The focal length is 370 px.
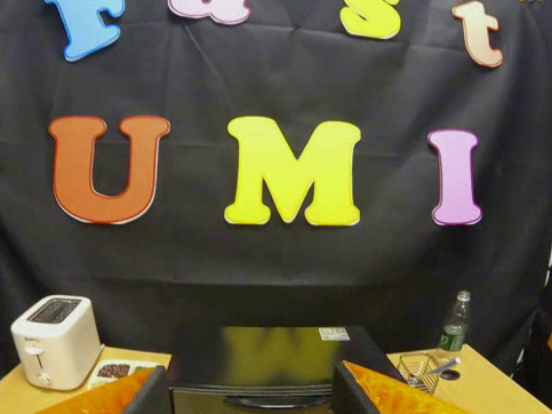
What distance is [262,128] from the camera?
0.861 metres

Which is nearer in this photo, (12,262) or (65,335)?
(65,335)

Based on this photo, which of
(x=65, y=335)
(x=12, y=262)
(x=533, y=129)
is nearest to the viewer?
(x=65, y=335)

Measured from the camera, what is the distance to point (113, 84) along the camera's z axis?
79.5cm

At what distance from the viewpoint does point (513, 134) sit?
876 mm

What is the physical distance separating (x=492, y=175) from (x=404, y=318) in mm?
507

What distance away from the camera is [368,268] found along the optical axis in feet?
2.891

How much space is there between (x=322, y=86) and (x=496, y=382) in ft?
2.881

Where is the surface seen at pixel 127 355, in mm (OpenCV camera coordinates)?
(-336, 382, 720)

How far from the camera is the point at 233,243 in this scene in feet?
2.787

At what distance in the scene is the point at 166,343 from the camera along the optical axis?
32.14 inches

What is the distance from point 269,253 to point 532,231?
2.543ft

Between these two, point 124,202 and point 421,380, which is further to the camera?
point 124,202

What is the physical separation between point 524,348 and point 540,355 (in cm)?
8.3

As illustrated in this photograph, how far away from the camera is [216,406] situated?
36.9cm

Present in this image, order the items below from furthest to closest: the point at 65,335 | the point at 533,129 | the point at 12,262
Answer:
1. the point at 533,129
2. the point at 12,262
3. the point at 65,335

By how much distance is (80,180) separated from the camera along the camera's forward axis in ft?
2.572

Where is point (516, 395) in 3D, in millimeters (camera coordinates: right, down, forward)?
(487, 421, 519)

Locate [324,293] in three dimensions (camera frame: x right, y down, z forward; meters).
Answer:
(0.119, 0.240, 0.870)

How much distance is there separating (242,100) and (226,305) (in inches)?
22.18

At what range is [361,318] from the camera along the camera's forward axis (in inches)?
34.60

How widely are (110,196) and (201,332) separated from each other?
0.466 meters

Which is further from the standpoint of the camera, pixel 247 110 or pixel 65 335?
pixel 247 110
